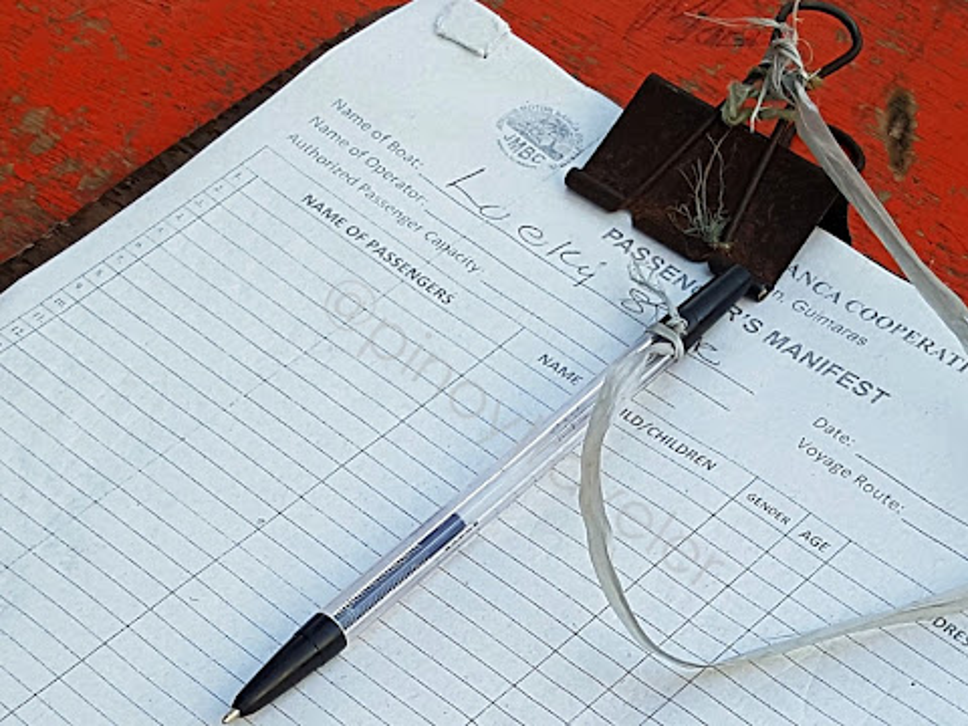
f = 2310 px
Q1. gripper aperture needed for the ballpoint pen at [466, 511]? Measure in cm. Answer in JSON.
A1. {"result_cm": 0.7}

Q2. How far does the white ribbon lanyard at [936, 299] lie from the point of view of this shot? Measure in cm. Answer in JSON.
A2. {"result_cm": 48.9}

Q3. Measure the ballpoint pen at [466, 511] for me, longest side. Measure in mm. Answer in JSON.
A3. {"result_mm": 134}

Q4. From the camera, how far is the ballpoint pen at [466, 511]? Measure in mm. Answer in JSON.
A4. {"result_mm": 456}

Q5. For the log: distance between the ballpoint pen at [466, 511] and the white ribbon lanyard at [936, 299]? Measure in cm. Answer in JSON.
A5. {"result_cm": 11.1}

